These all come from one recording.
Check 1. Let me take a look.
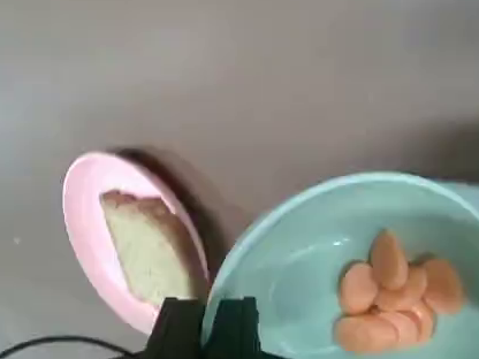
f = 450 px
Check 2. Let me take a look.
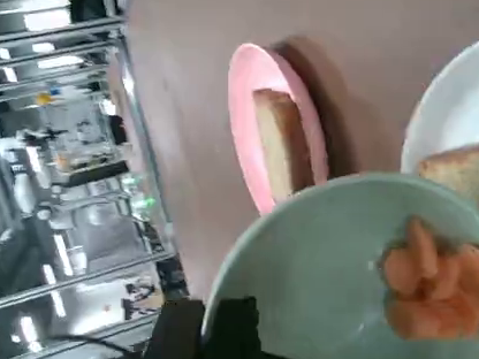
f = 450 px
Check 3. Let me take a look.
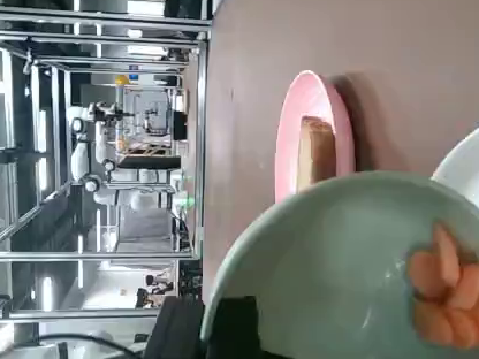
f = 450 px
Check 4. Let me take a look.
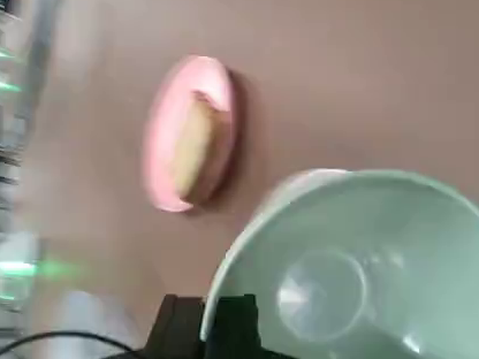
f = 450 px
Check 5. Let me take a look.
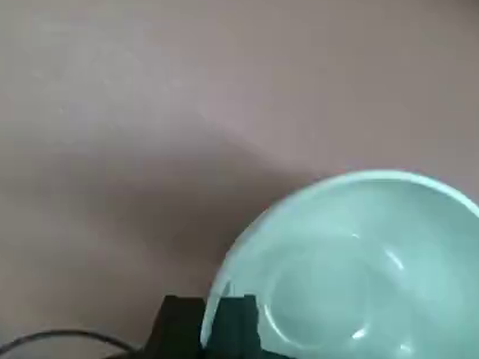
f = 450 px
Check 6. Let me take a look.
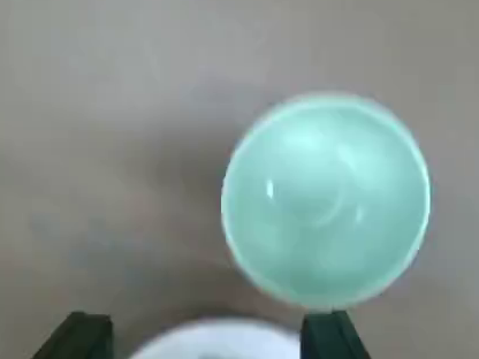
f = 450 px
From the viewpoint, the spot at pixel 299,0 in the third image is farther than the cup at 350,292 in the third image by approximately 36.9 cm.
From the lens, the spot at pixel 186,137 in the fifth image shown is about 22.5 cm away.
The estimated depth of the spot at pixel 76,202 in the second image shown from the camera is 308.6 cm.
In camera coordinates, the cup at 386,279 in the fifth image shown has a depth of 18.2 cm.
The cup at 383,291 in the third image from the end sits 17.7 cm from the camera.
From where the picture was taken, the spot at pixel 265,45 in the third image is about 73.2 cm away.
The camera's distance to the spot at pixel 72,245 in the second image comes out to 524.1 cm.
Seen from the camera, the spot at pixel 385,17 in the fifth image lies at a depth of 23.3 cm.
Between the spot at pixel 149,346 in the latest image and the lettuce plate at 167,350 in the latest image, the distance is 1.4 cm.
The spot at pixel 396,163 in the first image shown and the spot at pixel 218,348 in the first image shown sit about 19.0 cm from each other.
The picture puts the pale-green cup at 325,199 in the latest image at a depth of 29.9 cm.
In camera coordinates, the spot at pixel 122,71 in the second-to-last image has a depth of 22.0 cm.
